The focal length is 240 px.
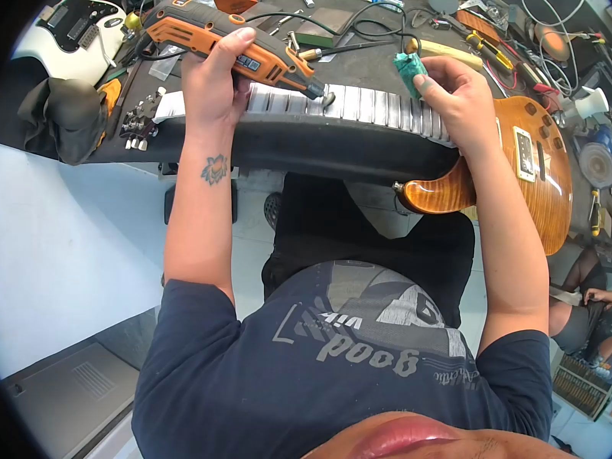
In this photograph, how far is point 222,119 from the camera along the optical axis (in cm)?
22.4

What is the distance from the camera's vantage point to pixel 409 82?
21.6 centimetres

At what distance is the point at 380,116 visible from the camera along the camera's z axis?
10.08 inches

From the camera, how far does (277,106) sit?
0.864 feet

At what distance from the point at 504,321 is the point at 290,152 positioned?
1.313 feet

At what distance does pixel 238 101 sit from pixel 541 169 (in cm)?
49.3

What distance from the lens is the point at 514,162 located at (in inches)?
9.85

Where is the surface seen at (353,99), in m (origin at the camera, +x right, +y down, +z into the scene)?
(0.056, -0.164, 0.258)

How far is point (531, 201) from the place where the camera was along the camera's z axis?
0.819ft

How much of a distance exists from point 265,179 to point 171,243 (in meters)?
0.832

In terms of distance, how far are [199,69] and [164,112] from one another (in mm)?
145

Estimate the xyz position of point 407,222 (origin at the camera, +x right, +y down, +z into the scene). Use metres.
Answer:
(0.481, -0.031, 1.048)

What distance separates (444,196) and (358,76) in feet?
0.780

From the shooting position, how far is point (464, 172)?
263mm

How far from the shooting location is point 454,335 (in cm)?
24.2

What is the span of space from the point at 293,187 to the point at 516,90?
2.008ft

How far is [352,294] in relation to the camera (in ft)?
1.067

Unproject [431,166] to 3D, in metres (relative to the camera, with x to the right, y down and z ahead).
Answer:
(0.191, -0.098, 0.316)
